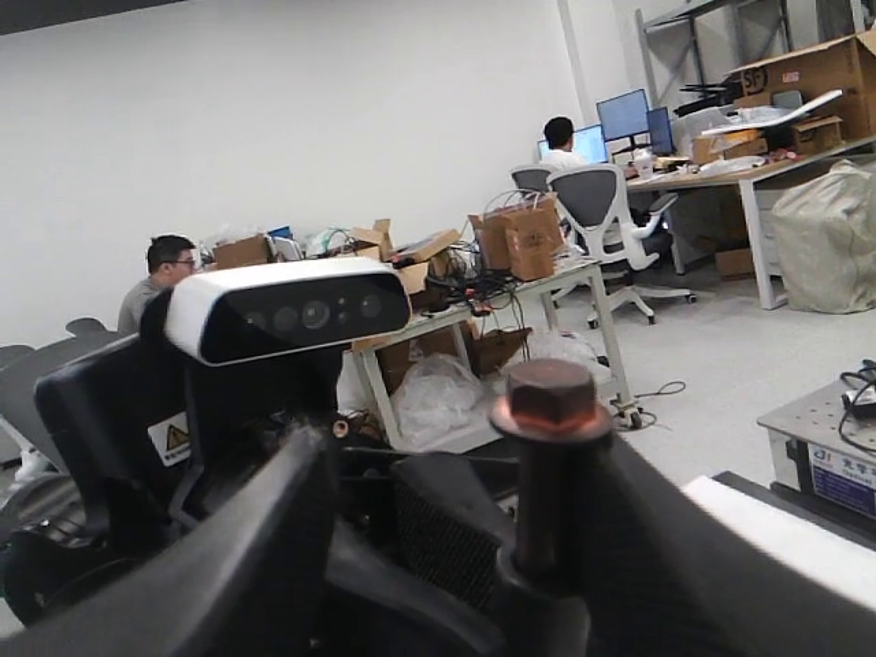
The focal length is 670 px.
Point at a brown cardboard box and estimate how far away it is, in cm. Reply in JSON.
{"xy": [248, 252], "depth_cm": 361.8}
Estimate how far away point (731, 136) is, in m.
3.59
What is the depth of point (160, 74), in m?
3.58
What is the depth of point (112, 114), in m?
3.52
